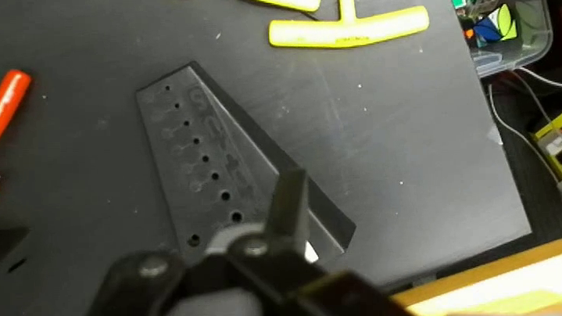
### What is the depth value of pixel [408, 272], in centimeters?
52.4 centimeters

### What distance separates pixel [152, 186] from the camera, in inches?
20.0 inches

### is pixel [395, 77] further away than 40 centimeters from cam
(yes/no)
yes

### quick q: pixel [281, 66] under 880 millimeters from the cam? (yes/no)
yes

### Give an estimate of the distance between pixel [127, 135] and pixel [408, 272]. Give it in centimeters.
27.5 centimeters

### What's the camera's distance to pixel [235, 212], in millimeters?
473 millimeters

